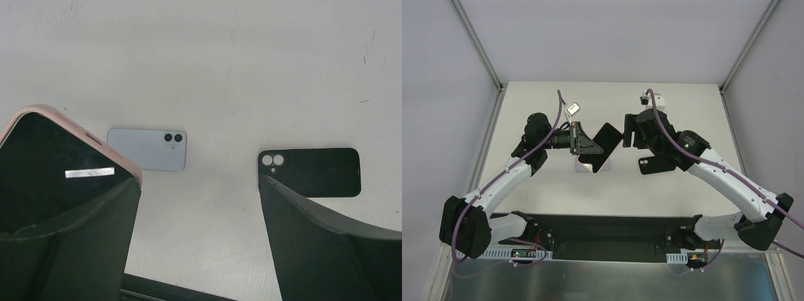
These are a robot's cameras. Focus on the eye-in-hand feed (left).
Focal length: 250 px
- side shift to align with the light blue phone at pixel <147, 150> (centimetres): left: 9
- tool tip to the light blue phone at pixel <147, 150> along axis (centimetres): 19
